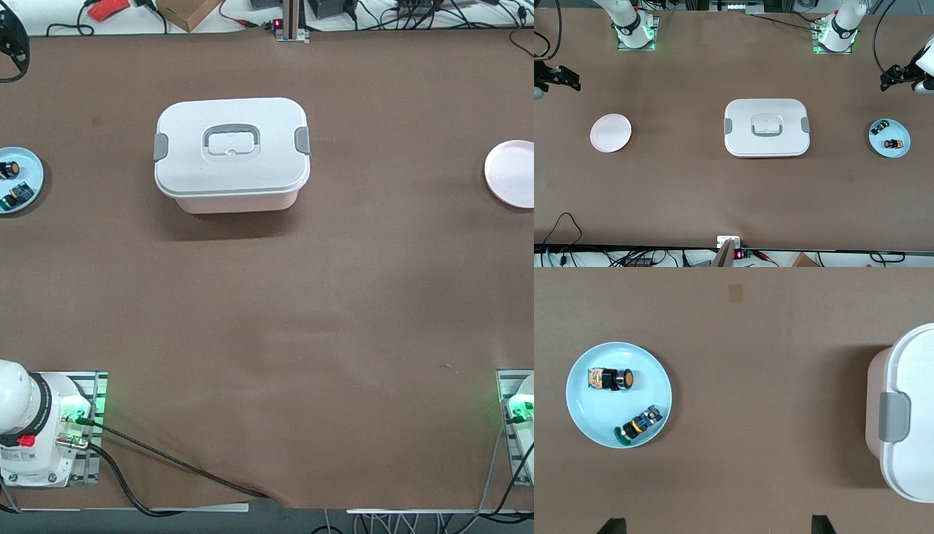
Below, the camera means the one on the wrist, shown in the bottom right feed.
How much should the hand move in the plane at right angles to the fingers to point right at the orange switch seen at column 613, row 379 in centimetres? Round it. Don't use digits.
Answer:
Left twenty centimetres; up seven centimetres.
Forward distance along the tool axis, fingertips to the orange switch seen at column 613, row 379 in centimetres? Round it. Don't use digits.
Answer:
Thirty-seven centimetres.
